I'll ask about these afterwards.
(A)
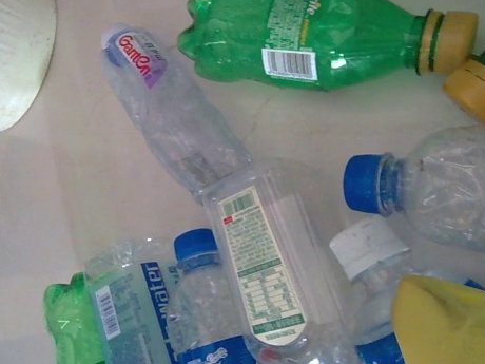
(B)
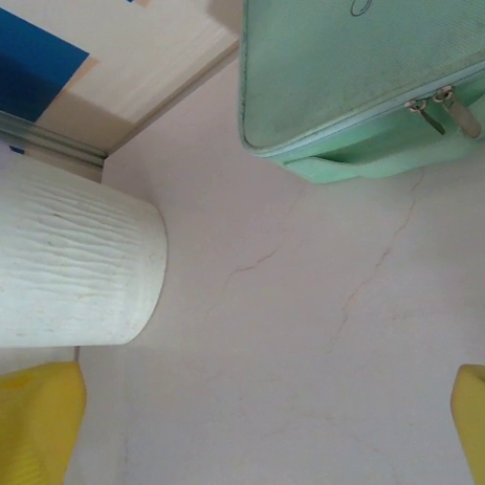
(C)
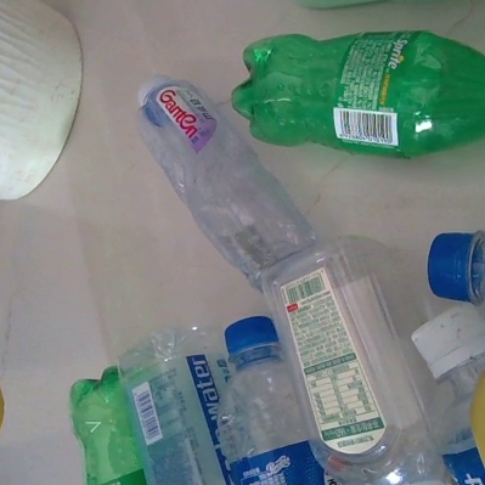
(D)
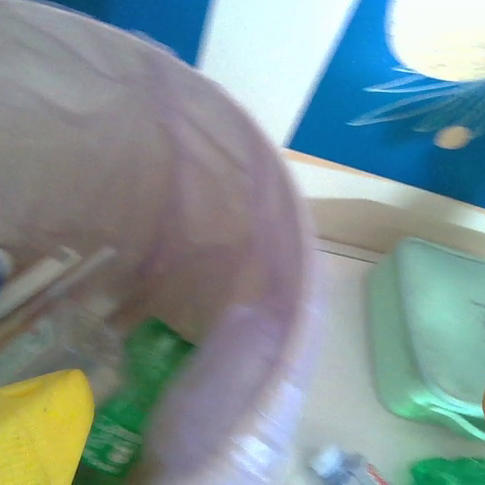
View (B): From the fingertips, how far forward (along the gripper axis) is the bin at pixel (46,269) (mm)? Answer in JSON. {"answer_mm": 309}
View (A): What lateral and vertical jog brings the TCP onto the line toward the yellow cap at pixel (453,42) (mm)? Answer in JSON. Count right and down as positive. {"right_mm": 120, "down_mm": -30}
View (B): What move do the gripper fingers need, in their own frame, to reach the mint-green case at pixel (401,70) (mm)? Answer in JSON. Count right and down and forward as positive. {"right_mm": 80, "down_mm": -51, "forward_mm": 196}
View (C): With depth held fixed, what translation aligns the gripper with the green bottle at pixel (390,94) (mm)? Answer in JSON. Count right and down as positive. {"right_mm": 68, "down_mm": -28}
